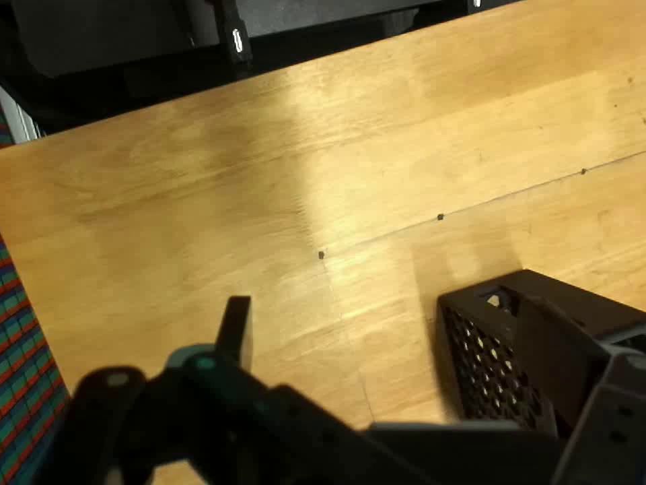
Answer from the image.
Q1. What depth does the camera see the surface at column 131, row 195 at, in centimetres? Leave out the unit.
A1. 36.1

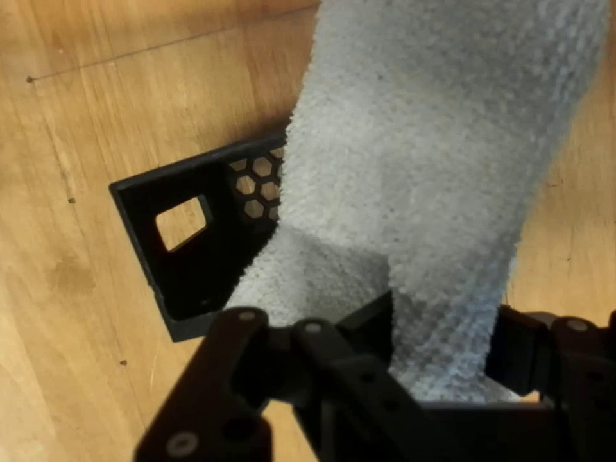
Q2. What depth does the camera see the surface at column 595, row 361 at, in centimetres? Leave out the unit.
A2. 9.5

